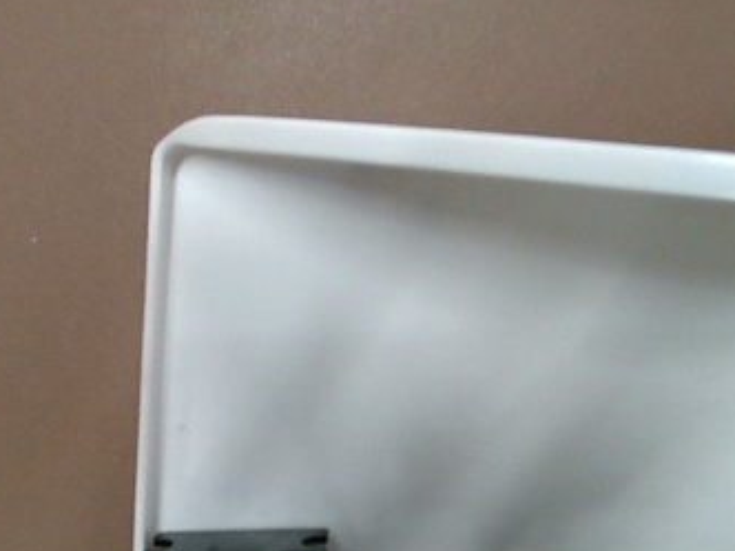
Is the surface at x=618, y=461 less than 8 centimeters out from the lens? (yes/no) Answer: no
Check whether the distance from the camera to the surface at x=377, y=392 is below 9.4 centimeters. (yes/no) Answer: no
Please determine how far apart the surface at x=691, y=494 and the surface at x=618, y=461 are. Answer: 1.6 centimeters
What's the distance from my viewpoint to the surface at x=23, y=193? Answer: 23.2 centimeters
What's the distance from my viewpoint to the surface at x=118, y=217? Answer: 23.3 centimeters
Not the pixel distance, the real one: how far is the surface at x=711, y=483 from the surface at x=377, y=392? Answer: 6.6 centimeters
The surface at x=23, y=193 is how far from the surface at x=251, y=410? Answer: 11.1 centimeters
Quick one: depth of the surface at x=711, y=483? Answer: 16.6 centimeters
